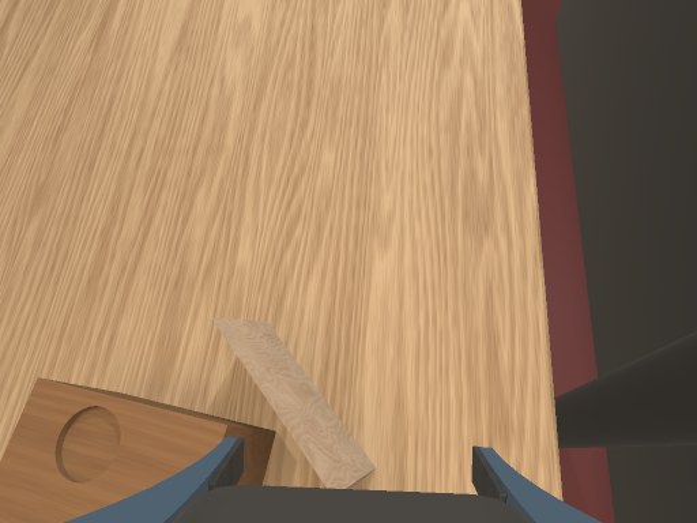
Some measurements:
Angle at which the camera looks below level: 65°
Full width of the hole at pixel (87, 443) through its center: 3.2 cm
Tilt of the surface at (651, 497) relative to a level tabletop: 90°
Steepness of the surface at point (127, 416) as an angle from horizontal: 0°
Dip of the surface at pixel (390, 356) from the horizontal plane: 0°
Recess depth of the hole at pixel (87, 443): 0.4 cm
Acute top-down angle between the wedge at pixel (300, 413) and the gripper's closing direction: 49°
